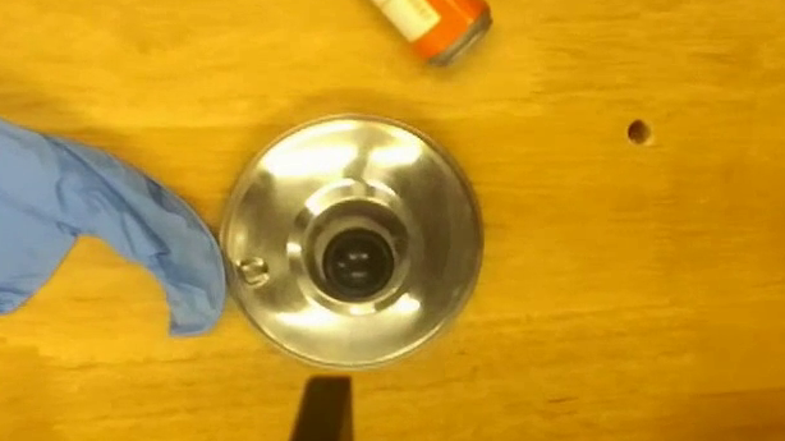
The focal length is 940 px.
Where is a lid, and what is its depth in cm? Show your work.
Position in the image: (349, 219)
Opposite edges: (242, 306), (462, 174)
Size in the image = sqrt((462 - 242)^2 + (306 - 174)^2) = 257 px
Real size: about 9.3 cm
Distance from the camera = focal length * real size / size in the image = 940 * 9.3 / 257 = 34.0 cm
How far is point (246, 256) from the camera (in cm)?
33.3
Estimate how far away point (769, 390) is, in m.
0.402
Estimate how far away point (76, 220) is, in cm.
31.6
